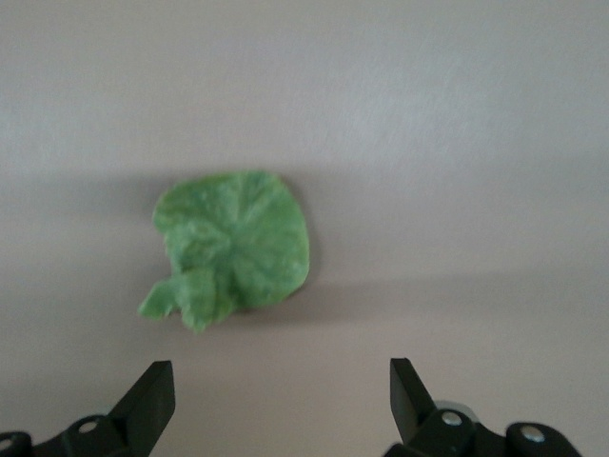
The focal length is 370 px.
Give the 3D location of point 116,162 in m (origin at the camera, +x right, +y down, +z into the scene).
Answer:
(-0.133, -0.047, 0.255)

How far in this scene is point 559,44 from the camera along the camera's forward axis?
0.779ft

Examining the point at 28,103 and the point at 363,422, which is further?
the point at 363,422

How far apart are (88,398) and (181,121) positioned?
23.2 cm

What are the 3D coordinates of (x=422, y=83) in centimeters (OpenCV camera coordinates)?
(7.7, -9.7, 24.3)

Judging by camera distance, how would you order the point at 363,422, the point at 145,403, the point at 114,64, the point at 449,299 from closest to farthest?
the point at 145,403, the point at 114,64, the point at 449,299, the point at 363,422

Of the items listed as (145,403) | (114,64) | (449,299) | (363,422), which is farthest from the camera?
(363,422)

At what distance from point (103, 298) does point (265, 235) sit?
0.436ft

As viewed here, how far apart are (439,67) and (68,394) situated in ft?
1.22

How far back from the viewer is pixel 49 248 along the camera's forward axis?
26.9 cm

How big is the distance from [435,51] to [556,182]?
12.4cm

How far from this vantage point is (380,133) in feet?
0.82

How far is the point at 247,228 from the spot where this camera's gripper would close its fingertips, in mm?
121

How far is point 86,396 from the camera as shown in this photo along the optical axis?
293 millimetres

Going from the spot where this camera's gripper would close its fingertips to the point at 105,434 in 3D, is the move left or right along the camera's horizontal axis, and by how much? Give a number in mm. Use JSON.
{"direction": "left", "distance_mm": 44}

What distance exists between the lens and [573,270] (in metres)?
0.27

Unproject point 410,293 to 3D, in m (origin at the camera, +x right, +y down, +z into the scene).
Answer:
(0.077, 0.047, 0.273)

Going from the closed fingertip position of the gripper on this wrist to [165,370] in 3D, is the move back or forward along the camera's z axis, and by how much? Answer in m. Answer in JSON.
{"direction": "back", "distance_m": 0.023}

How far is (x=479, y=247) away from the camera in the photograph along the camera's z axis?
265 millimetres

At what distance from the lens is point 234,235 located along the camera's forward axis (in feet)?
0.87

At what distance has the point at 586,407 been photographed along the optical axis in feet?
0.95

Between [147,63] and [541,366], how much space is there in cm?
36.3

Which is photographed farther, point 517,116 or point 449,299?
point 449,299

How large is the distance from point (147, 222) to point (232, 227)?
6.1 cm

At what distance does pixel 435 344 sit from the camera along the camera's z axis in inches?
11.05

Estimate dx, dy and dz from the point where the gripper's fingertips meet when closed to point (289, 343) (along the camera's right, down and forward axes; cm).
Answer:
(-0.2, 2.7, 11.8)

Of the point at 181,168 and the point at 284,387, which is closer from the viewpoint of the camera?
the point at 181,168
